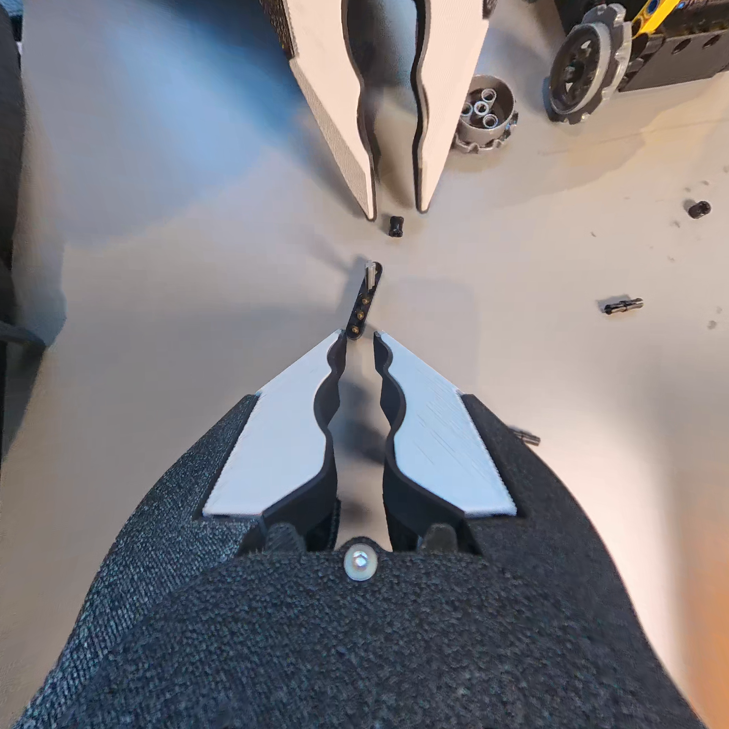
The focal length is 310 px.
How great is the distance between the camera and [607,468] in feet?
0.488

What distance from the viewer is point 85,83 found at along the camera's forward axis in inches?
6.68

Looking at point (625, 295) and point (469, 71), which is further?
point (625, 295)

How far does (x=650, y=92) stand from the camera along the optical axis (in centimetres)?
16.4

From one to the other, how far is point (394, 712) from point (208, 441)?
6.4 cm

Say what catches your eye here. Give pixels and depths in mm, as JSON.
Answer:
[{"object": "grey round hub", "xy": [487, 112], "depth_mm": 153}, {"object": "short grey axle", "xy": [370, 272], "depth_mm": 151}, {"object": "thin black beam", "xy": [364, 303], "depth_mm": 153}]

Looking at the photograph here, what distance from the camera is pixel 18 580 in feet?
0.488

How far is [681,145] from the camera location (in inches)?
6.34

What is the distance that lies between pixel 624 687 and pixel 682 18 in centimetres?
24.2

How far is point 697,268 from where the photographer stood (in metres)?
0.156

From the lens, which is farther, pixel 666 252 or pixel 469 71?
pixel 666 252

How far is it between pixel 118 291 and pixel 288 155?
4.52 inches

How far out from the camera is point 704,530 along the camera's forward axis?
146 mm

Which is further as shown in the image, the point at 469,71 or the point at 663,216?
the point at 663,216

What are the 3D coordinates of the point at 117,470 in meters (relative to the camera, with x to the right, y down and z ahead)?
(-0.123, 0.053, 0.153)

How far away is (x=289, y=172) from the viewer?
164 mm

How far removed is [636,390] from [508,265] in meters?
0.088

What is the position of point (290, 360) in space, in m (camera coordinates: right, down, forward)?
(-0.038, -0.002, 0.156)
